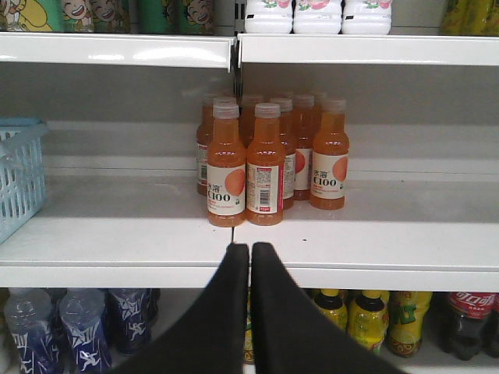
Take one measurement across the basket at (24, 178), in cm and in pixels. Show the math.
Real size ≈ 17.9 cm
Opposite edges: (24, 118), (24, 224)
Apparent size = 224 − 118 = 106 px
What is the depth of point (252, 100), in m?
0.680
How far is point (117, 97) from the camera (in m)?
0.796
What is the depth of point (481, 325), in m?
0.720
